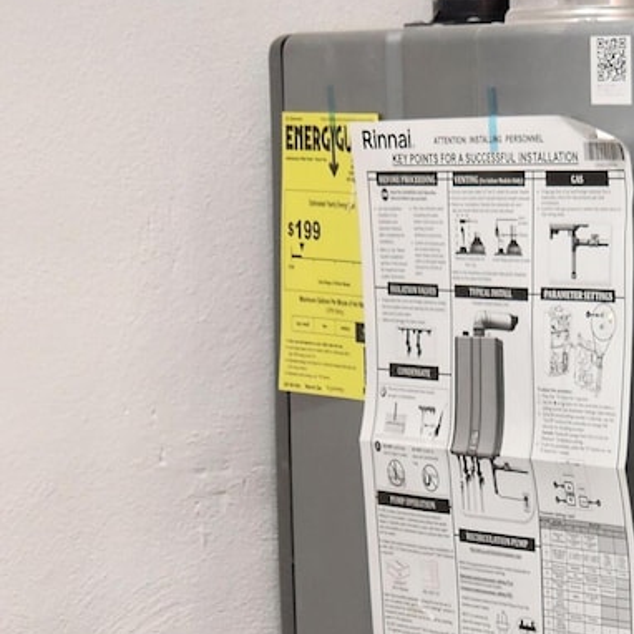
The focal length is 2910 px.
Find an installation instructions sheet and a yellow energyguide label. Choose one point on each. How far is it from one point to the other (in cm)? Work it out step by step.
Installation instructions sheet: at (500, 452), depth ≈ 180.8 cm
Yellow energyguide label: at (319, 258), depth ≈ 197.6 cm
Offset in the image plane ≈ 18.4 cm
Depth offset = 197.6 - 180.8 = 16.8 cm
Straight-line distance = sqrt(offset in the image plane^2 + depth offset^2) = sqrt(18.4^2 + 16.8^2) = 24.9 cm
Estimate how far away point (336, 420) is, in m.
1.988
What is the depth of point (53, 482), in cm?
199.8
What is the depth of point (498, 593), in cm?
184.0
